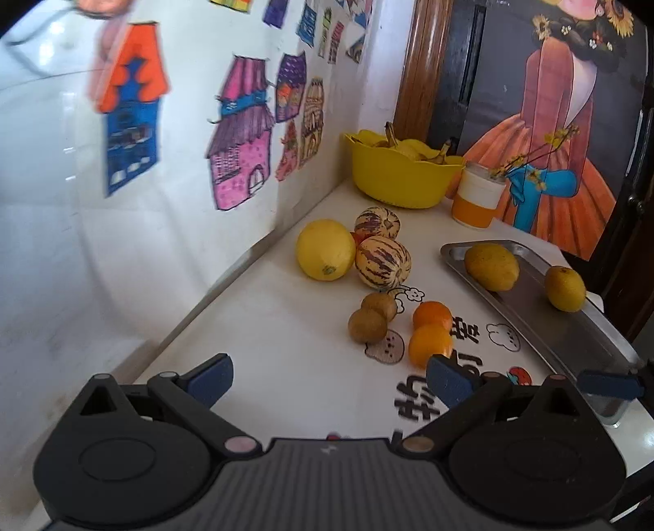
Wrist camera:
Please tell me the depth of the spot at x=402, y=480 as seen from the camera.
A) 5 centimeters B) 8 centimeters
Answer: A) 5 centimeters
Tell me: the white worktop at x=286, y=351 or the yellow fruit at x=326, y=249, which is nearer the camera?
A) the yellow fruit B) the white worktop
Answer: B) the white worktop
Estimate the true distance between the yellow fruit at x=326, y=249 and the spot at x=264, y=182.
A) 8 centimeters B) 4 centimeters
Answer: A) 8 centimeters
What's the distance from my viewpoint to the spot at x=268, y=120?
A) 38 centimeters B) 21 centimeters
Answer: B) 21 centimeters
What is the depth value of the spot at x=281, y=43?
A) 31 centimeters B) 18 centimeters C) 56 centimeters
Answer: B) 18 centimeters
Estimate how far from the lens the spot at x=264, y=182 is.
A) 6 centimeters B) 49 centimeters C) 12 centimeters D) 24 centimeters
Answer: D) 24 centimeters
